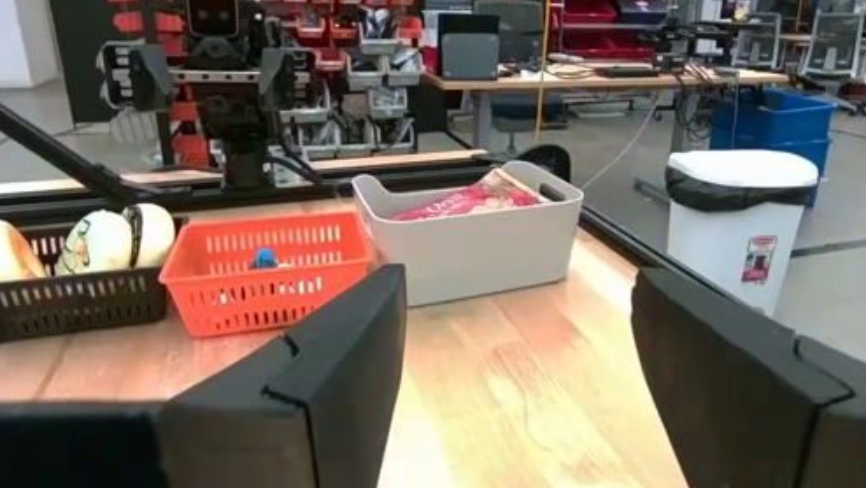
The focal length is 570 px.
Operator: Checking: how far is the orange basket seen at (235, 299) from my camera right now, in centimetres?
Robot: 41.3 centimetres
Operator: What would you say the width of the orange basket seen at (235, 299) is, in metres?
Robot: 0.142 metres
